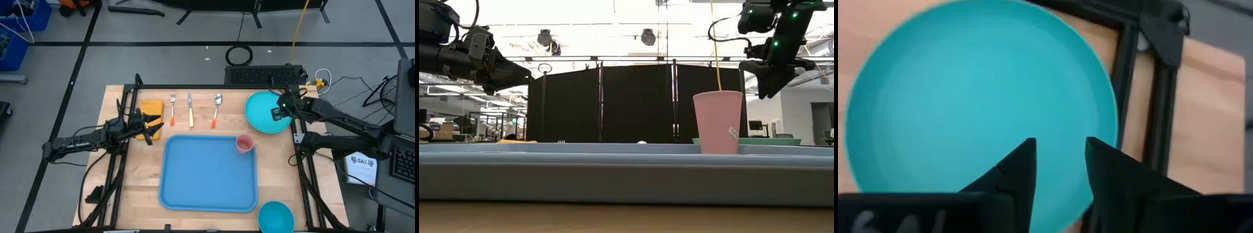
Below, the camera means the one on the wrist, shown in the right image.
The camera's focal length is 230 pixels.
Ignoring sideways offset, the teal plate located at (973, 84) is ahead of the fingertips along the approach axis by 14.2 cm.
